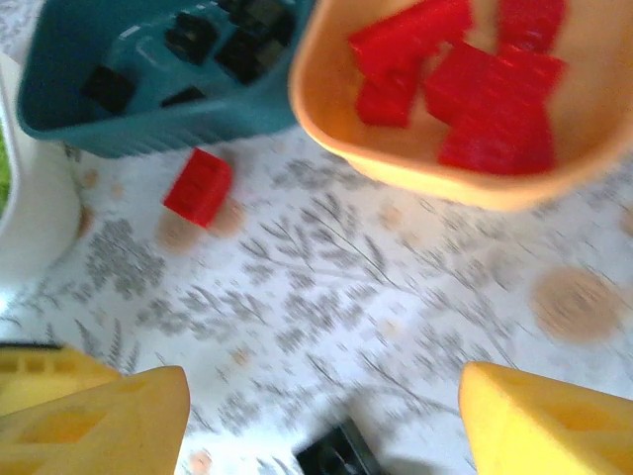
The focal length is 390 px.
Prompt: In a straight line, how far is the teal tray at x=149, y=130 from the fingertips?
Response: Approx. 22.7 cm.

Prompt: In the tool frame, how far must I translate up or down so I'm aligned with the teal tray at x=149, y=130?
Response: Up: 2.8 cm.

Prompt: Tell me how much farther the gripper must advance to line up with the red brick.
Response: Approx. 18.9 cm.

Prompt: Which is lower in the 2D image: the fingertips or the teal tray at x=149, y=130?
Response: The fingertips.

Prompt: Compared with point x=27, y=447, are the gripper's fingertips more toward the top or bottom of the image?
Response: Top.

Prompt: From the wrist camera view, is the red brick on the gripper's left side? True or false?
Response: True.

